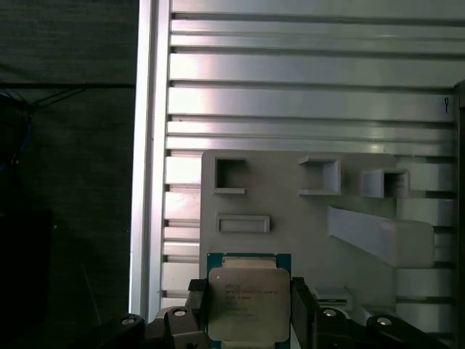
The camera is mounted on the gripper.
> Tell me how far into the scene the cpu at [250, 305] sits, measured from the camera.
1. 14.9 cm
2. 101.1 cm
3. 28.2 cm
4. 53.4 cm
1. 14.9 cm
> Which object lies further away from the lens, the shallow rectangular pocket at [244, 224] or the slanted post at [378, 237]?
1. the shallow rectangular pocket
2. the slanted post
1. the shallow rectangular pocket
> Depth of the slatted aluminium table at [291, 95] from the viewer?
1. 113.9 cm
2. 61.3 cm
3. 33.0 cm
3. 33.0 cm
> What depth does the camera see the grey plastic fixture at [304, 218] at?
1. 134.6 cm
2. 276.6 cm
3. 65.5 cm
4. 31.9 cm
4. 31.9 cm
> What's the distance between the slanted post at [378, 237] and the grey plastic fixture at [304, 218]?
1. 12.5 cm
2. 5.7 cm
1. 12.5 cm
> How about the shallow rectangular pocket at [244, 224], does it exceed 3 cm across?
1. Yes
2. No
2. No
